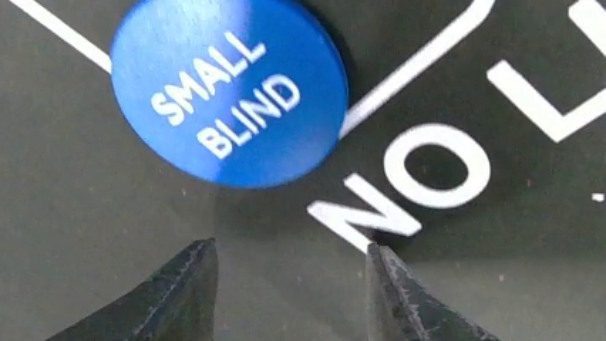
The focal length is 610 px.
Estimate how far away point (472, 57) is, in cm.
11.5
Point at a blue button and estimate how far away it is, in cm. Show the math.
Pixel: (228, 64)
Edges: (113, 44), (344, 116)
Span in the image = √((344 − 113)² + (116 − 44)²) = 242 px
Real span ≈ 4.8 cm
Distance from the camera = focal length × real span ÷ span in the image = 610 × 4.8 ÷ 242 = 12.1 cm
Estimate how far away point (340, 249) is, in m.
0.15
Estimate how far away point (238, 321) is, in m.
0.18
